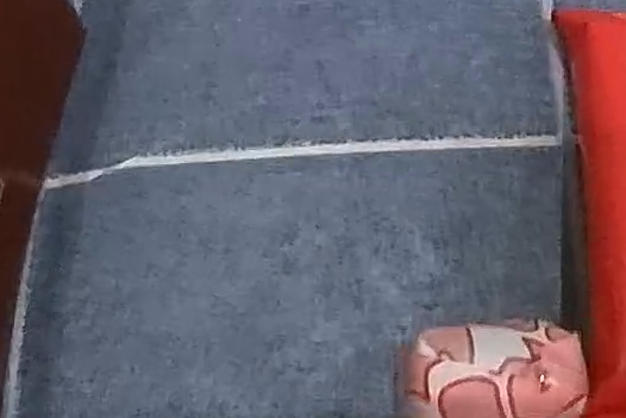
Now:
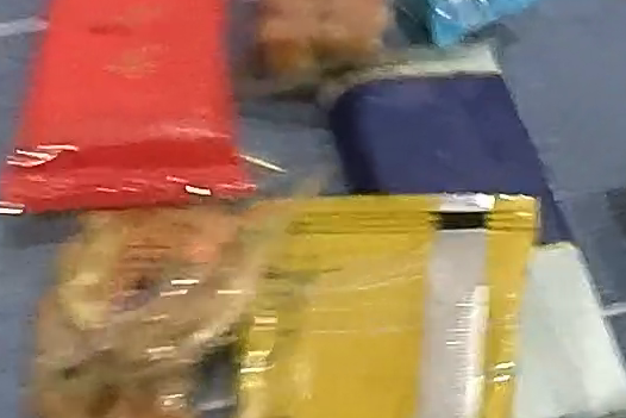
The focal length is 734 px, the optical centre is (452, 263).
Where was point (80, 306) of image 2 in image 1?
out of view
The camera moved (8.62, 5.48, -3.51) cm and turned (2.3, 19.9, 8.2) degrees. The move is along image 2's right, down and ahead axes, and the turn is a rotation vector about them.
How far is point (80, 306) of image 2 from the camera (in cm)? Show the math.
Same point in image 1: out of view, so can't triangulate
Depth ~ 14.9 cm
